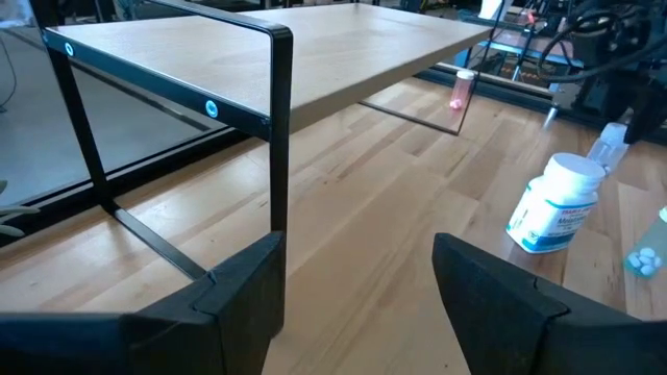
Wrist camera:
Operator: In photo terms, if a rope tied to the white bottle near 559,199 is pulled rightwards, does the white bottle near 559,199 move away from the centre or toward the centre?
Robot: Away from the centre
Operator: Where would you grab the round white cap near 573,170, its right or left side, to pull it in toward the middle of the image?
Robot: Left
